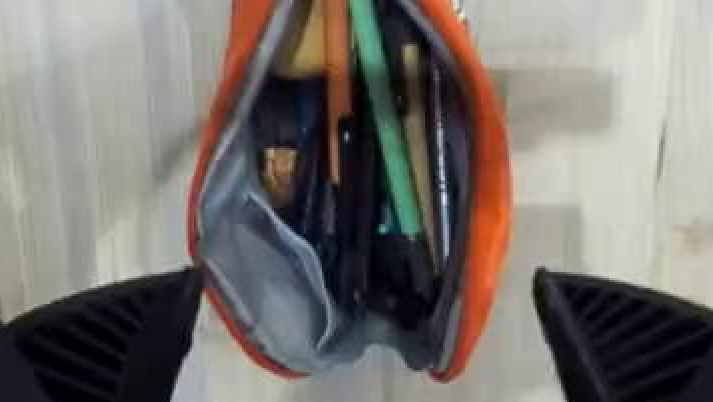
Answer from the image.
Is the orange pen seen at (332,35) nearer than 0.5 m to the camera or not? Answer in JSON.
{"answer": true}
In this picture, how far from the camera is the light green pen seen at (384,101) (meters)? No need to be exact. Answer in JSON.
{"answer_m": 0.31}
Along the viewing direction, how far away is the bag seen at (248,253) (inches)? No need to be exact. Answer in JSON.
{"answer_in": 12}
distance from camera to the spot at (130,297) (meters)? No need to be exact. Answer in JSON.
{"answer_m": 0.16}
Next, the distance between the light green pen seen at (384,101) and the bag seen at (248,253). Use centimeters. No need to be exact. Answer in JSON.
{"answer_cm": 9}
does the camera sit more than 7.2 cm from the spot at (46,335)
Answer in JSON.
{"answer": true}
